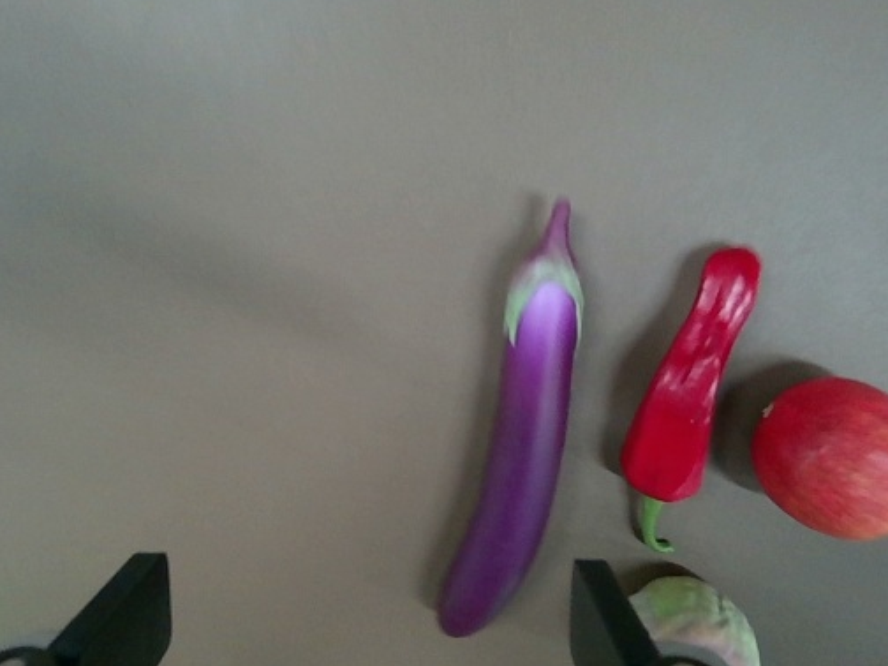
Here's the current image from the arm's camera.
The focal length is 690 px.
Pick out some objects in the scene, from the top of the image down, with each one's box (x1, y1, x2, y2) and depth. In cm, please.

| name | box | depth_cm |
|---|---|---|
| purple eggplant | [439, 199, 583, 636] | 36.4 |
| red chili pepper | [620, 247, 761, 553] | 34.9 |

